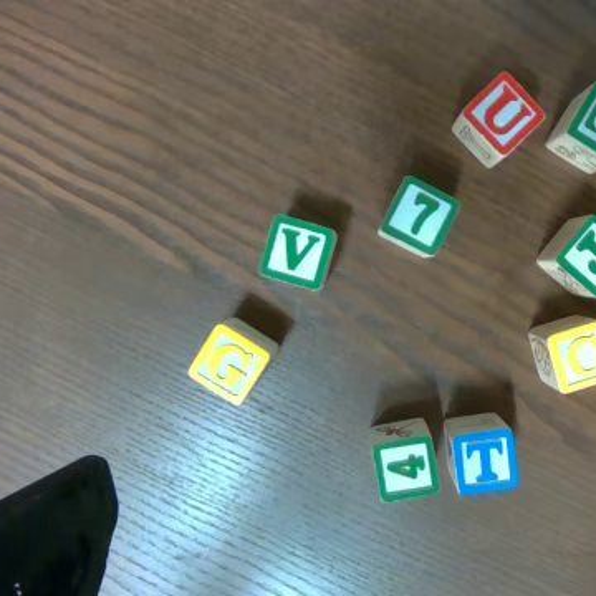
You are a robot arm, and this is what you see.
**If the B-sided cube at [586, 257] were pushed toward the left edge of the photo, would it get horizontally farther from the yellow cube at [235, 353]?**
no

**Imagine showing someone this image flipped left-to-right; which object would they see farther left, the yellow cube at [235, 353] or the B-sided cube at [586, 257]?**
the B-sided cube

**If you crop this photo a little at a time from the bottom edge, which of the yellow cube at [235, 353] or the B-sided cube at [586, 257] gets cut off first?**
the yellow cube

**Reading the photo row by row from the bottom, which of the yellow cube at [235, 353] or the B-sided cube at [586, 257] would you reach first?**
the yellow cube

